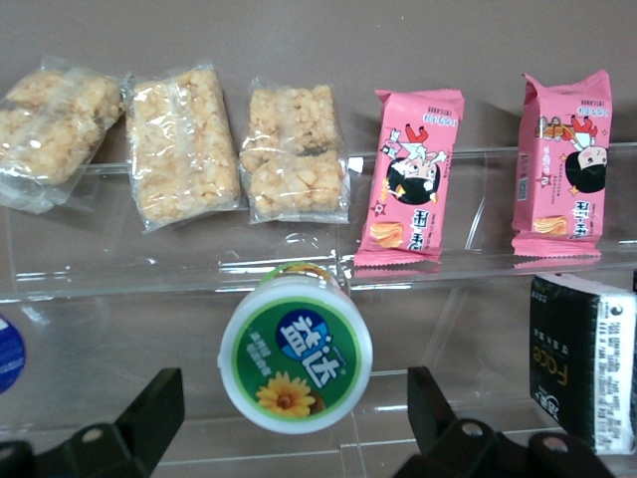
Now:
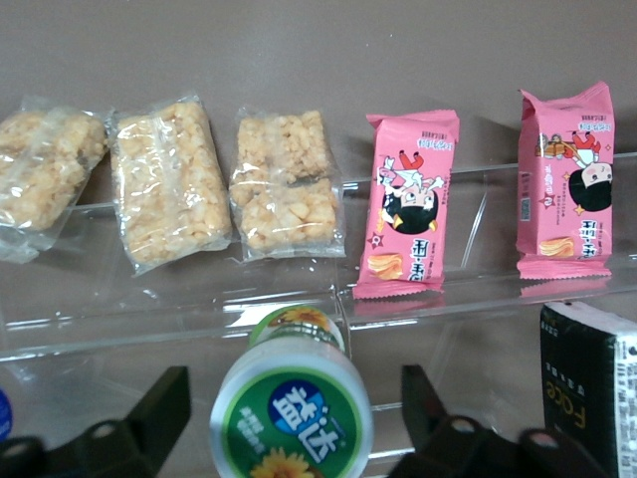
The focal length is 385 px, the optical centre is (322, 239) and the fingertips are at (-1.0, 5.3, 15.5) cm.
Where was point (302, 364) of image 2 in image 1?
[309, 296]
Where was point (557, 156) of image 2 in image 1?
[556, 138]
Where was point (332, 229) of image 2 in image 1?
[337, 196]
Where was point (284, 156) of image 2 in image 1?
[294, 126]
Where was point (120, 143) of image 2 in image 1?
[136, 106]
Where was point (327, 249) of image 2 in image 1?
[332, 216]
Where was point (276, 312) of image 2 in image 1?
[280, 267]
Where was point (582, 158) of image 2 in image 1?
[579, 141]
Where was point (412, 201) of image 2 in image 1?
[415, 173]
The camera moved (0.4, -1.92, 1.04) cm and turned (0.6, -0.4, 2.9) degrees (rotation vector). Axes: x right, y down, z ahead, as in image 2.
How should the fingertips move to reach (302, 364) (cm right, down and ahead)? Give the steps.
Same point in image 1: (309, 296)
Lens distortion: small
Corrected for the turn = (309, 296) rotated by (-0.6, 0.4, -2.9) degrees = (315, 301)
Disparity in y = 301 - 364 = -63 px
Pixels from centre = 301 - 239 = 62 px
Depth = (focal length * move down - pixels from centre * move ahead) / disparity = (385 * (-1.92) - 62 * 1.04) / (-63) = (-739.2 - 64.48) / (-63) = -803.68 / (-63) = 12.8 cm
Right of the camera = (x - centre x) * depth / focal length = (302 - 322) * 12.8 / 385 = -0.7 cm
Down from the camera = (y - centre y) * depth / focal length = (364 - 239) * 12.8 / 385 = 4.2 cm
Offset = (right, down, depth) - fingertips = (-0.7, 4.2, 12.8) - (-1.0, 5.3, 15.5) = (0.3, -1.1, -2.7) cm
Is that point where the fingertips would close? maybe
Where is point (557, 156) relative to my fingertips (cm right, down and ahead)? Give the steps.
Same point in image 1: (556, 138)
Lens distortion: small
Corrected for the turn = (556, 138) rotated by (-0.6, 0.4, -2.9) degrees = (554, 130)
Disparity in y = 130 - 156 = -26 px
Pixels from centre = 130 - 239 = -109 px
Depth = (focal length * move down - pixels from centre * move ahead) / disparity = (385 * (-1.92) - (-109) * 1.04) / (-26) = (-739.2 - (-113.36)) / (-26) = -625.84 / (-26) = 24.1 cm
Right of the camera ≈ 14.9 cm
Down from the camera ≈ -5.3 cm
Offset = (right, down, depth) - fingertips = (14.9, -5.3, 24.1) - (-1.0, 5.3, 15.5) = (15.9, -10.6, 8.6) cm
Is that point where the fingertips would close? no
